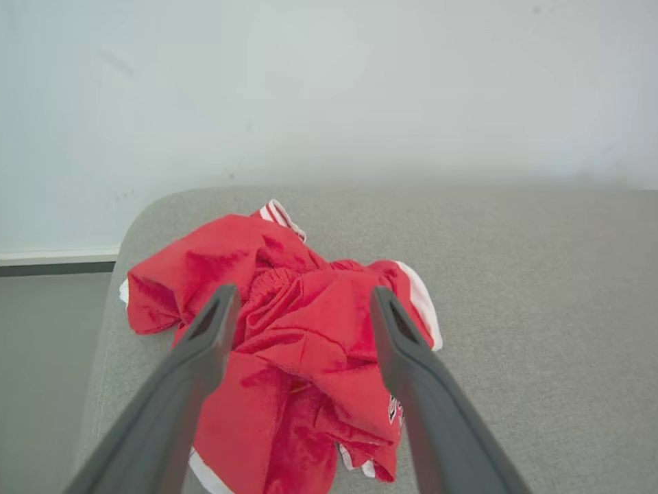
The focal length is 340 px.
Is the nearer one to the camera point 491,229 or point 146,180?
point 491,229

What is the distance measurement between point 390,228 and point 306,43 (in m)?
0.247

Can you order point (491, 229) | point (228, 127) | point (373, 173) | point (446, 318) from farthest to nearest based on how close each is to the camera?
point (373, 173), point (228, 127), point (491, 229), point (446, 318)

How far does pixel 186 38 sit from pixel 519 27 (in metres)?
0.398

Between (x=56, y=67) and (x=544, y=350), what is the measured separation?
0.636 metres

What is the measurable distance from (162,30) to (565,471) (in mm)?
585

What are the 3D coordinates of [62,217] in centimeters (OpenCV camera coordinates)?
(-48.7, -5.6, 57.3)

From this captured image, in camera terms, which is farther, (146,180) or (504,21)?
(146,180)

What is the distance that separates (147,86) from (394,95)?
32.7cm

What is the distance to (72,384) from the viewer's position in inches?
21.84

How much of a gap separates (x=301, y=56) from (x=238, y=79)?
8.6 cm

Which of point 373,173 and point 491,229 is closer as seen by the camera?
point 491,229

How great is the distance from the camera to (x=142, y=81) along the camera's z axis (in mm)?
424

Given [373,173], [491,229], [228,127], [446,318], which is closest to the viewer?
[446,318]

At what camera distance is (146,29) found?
0.383 meters

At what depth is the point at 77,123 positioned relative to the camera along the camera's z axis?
45.2 centimetres

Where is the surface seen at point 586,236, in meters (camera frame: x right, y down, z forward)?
(0.314, -0.013, 0.423)

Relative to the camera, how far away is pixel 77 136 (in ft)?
1.527

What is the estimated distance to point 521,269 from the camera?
375mm

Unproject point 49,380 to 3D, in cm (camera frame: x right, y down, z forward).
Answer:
(-51.8, 24.5, 55.1)

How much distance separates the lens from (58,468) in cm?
46.8

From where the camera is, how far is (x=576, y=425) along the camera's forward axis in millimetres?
275

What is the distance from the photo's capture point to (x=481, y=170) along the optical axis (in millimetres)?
587
